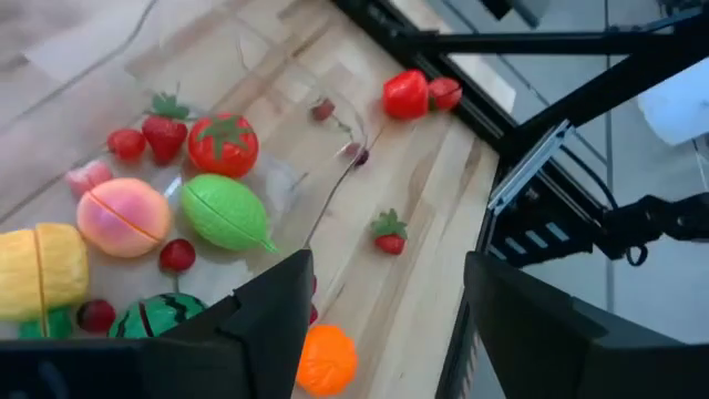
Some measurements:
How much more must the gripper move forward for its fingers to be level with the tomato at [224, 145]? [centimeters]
17.6
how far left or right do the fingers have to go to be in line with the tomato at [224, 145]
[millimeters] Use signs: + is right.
-113
